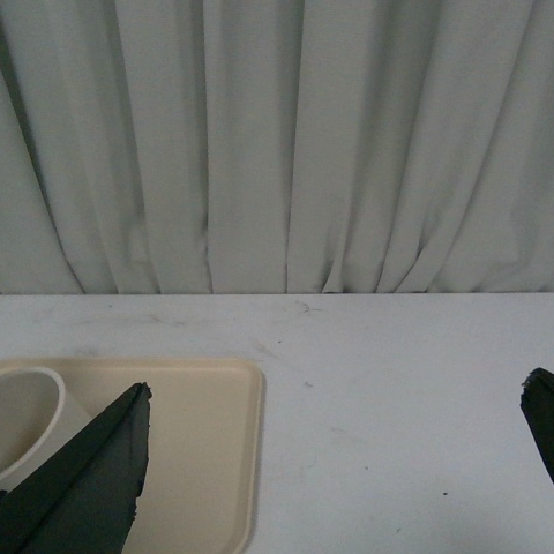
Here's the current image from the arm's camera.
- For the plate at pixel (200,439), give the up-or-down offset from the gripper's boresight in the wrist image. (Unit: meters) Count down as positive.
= +0.254
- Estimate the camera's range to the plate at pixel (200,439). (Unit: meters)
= 0.406
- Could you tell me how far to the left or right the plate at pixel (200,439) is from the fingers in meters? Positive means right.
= -0.081
